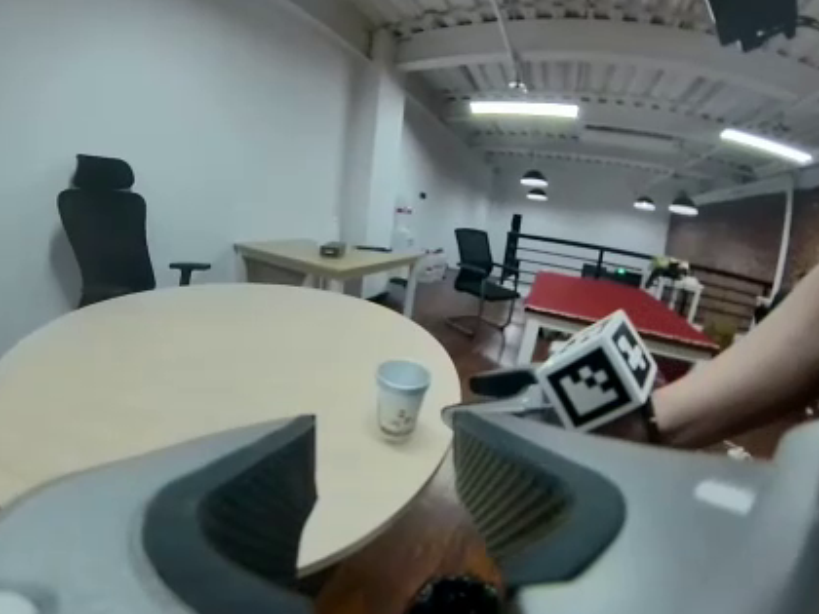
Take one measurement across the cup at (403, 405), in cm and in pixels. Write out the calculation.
True span ≈ 10.3 cm
Edges: (403, 361), (403, 437)
Span in pixels = 437 − 361 = 76 px
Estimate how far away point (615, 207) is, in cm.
376.6
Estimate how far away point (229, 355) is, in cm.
52.8
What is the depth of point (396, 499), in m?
0.27
